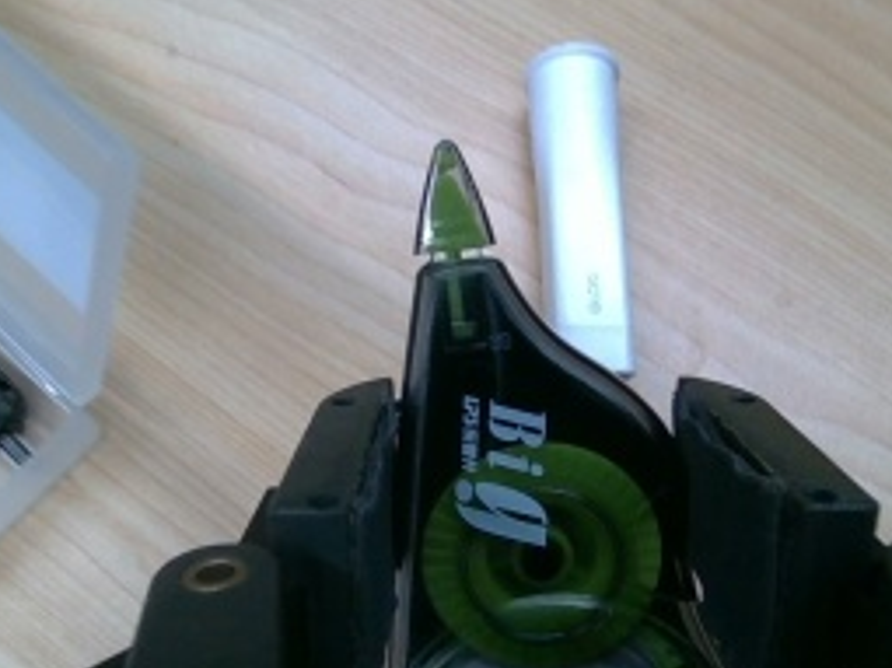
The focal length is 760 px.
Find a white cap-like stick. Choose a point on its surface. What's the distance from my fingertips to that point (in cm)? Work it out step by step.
Where the fingertips would meet: at (531, 428), depth ≈ 11.2 cm
White cap-like stick: at (578, 201), depth ≈ 19.4 cm
Forward = object depth - fingertip depth = 19.4 - 11.2 = 8.2 cm
Right of the fingertips ≈ 1.9 cm
Down from the fingertips ≈ -5.3 cm
Straight-line distance = √(forward² + right² + down²) = √(8.2² + 1.9² + (-5.3)²) = 9.9 cm
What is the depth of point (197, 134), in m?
0.216
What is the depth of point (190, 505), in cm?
19.0
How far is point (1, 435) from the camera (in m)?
0.188
